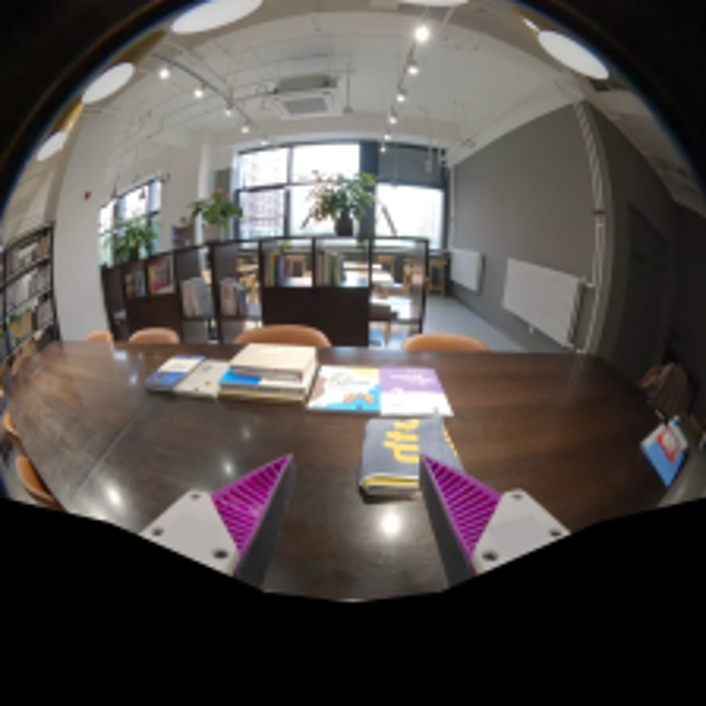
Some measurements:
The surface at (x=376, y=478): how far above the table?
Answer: 3.6 cm.
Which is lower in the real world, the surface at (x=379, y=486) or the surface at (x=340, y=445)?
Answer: The surface at (x=340, y=445).
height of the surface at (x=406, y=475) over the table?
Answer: 3.4 cm.
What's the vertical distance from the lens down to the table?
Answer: 41.8 cm.
